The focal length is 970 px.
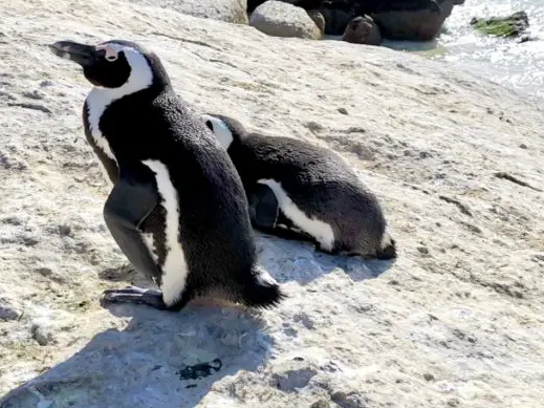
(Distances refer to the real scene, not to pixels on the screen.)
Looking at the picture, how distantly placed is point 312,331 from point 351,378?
0.91 ft

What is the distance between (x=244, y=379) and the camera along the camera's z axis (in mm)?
2965

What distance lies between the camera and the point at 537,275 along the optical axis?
4.22m

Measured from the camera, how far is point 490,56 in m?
16.3

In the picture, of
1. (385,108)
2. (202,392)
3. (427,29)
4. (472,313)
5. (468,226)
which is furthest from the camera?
(427,29)

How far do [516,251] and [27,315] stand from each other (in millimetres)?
2287

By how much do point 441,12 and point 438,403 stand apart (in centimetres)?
1548

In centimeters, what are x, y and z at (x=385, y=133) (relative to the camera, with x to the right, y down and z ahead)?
(65, -40, 553)

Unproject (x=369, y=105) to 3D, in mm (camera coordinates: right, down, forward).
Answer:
(618, -624, 6072)

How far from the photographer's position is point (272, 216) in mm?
4096

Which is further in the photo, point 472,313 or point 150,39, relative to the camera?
point 150,39

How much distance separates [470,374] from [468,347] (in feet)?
0.59

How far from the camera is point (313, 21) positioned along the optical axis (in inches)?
619

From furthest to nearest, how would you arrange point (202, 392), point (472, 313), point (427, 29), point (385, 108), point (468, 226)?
1. point (427, 29)
2. point (385, 108)
3. point (468, 226)
4. point (472, 313)
5. point (202, 392)

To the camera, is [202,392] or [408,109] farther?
[408,109]

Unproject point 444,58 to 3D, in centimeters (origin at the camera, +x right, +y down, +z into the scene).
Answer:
(292, -245, 1603)

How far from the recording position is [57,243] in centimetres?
357

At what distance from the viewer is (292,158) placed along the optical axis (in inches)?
167

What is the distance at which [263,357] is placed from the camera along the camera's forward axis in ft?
10.1

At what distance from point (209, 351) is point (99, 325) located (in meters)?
0.37

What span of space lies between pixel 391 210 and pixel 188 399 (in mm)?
1961

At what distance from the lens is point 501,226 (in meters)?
4.71

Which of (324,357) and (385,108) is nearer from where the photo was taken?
(324,357)
